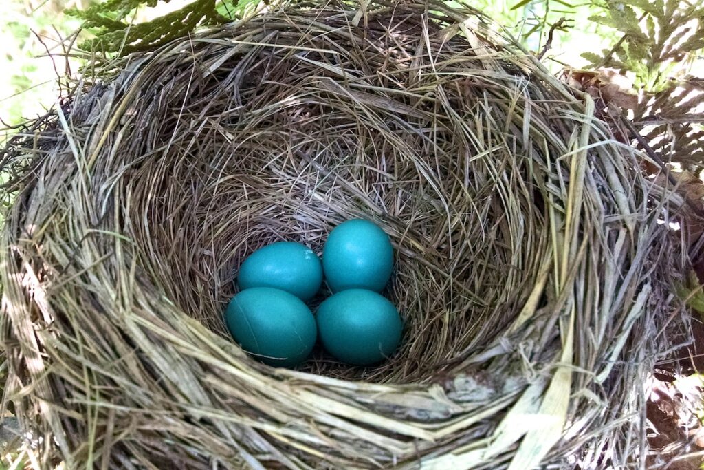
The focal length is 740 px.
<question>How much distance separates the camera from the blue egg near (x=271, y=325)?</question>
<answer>21.6 cm</answer>
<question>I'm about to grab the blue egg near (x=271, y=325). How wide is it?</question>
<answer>2.1 cm</answer>
